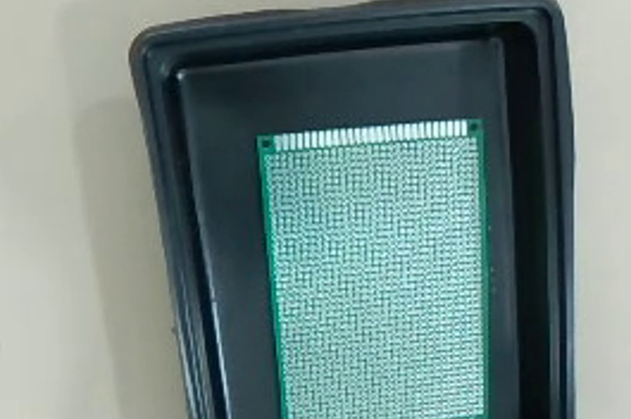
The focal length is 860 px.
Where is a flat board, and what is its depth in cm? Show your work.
Location: (379, 289)
Endpoints: (272, 295), (486, 277)
Span in pixels = sqrt((486 - 272)^2 + (295 - 277)^2) = 215 px
Real span ≈ 7.8 cm
Distance = focal length * real span / span in pixels = 860 * 7.8 / 215 = 31.2 cm
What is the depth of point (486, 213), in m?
0.297
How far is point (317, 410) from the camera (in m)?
0.316
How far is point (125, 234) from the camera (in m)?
0.296
